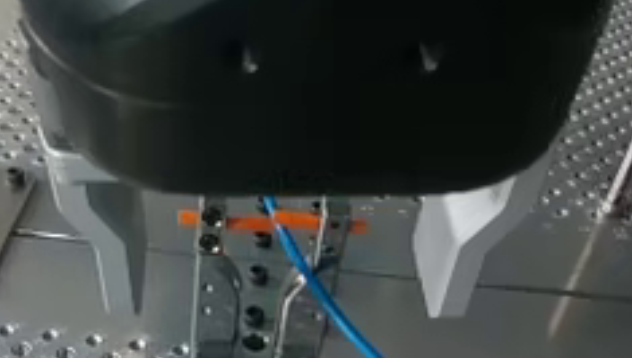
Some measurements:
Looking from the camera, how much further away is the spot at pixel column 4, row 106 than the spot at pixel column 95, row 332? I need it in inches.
About 5.9 in

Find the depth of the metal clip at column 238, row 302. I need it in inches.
About 7.4 in

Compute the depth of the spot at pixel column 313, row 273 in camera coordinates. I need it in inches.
About 7.3 in

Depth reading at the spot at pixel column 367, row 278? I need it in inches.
About 16.4 in

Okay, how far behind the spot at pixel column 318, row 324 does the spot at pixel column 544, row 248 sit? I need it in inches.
About 10.4 in

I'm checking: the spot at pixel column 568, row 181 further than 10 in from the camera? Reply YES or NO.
YES

